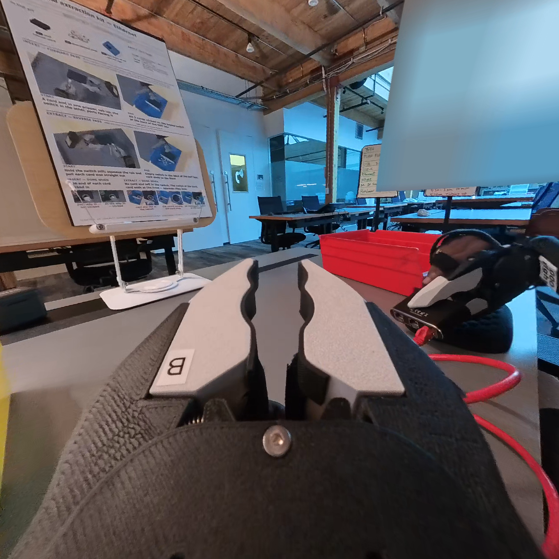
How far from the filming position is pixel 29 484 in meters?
0.172

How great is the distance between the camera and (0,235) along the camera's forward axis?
388.6 centimetres

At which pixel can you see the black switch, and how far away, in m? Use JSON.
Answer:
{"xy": [423, 316], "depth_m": 0.302}

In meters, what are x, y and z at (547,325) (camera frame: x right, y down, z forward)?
(1.878, 0.321, 1.642)

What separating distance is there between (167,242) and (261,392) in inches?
68.70

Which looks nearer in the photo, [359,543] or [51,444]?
[359,543]

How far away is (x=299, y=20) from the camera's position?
136.26 inches

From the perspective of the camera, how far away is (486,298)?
1.009 feet

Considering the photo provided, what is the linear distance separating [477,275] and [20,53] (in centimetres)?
78.8

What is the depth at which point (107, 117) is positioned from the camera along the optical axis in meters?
0.470

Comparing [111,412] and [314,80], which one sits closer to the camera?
[111,412]

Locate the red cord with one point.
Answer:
(493, 391)

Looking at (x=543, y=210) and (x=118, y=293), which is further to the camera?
(x=543, y=210)

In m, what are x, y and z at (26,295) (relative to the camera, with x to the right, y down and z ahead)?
(-0.448, 0.028, 0.415)

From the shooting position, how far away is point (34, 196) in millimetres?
397

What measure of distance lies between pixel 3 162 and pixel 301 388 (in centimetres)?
727.7

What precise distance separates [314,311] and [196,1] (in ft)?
15.819

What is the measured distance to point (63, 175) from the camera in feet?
1.381

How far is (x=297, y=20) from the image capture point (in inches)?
134.78
